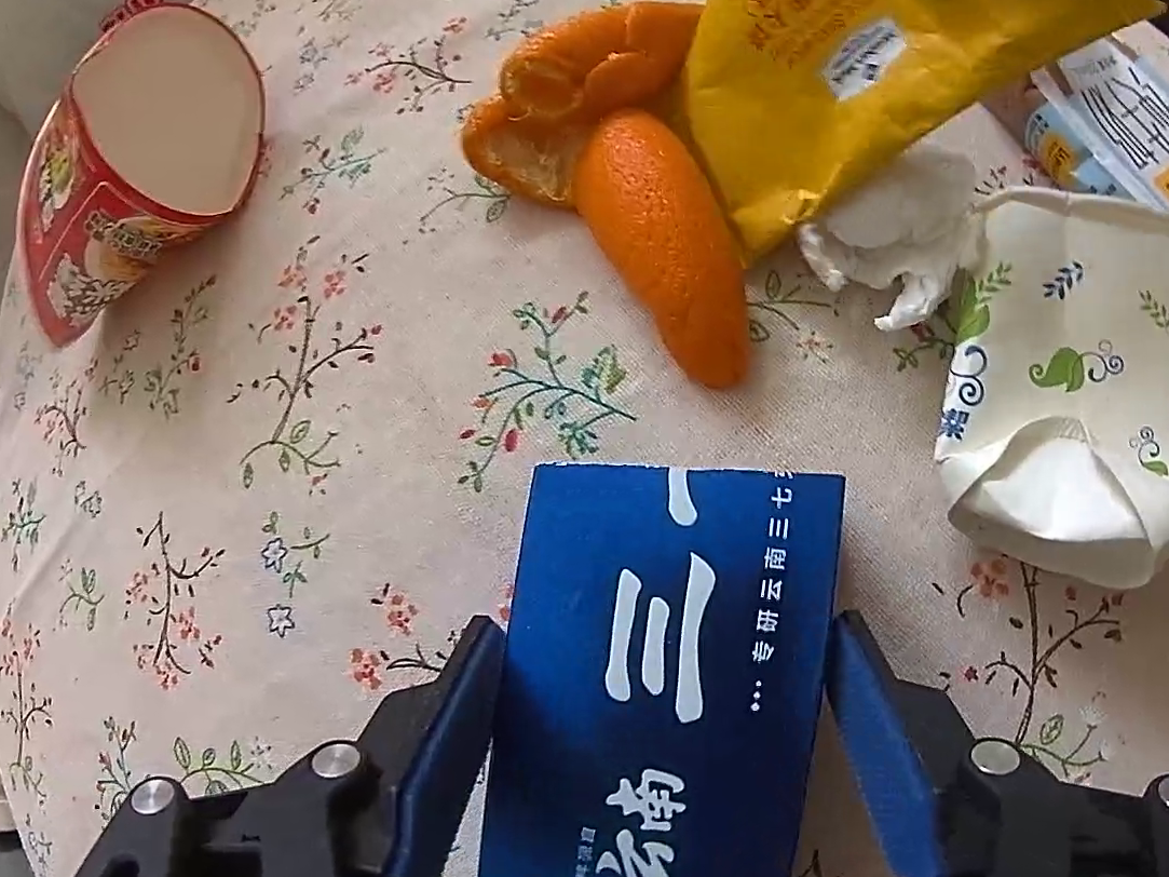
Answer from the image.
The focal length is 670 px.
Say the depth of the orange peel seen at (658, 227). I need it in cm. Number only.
15.1

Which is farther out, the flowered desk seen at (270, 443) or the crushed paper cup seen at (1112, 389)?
flowered desk

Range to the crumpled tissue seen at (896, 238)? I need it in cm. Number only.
14.3

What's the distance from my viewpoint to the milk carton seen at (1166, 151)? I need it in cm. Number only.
14.2

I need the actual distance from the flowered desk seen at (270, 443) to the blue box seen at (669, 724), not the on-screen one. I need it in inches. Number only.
5.7

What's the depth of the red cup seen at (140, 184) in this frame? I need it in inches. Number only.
5.9

